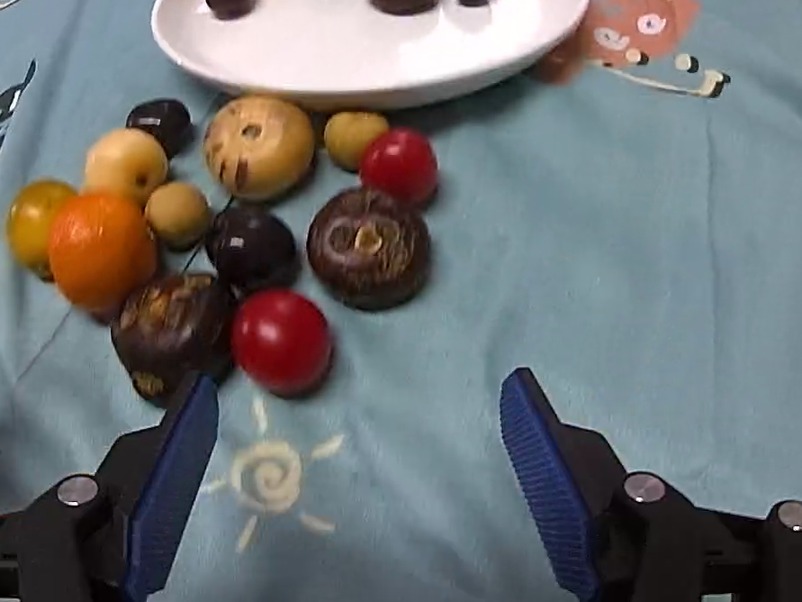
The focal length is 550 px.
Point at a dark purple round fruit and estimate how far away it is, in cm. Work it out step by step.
Position in the image: (252, 250)
Edges: (208, 255), (295, 238)
Apparent size = sqrt((295 - 208)^2 + (255 - 238)^2) = 89 px
Actual size: about 3.1 cm
Depth = focal length * actual size / apparent size = 550 * 3.1 / 89 = 19.2 cm
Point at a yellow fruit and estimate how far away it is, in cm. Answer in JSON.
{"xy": [32, 214], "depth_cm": 20.0}
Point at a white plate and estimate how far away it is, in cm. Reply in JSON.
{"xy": [312, 47], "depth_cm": 29.2}
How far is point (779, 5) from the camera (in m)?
0.28
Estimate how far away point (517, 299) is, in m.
0.19
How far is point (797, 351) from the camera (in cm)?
15.2
